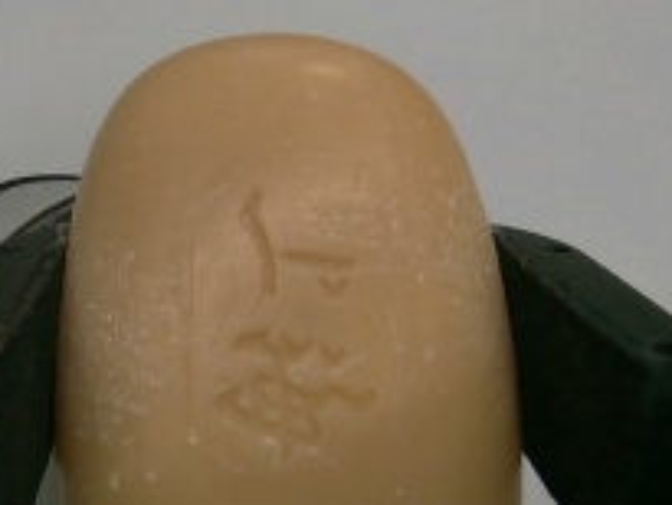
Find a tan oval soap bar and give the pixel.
x=290, y=336
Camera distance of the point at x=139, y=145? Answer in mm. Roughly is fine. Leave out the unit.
83
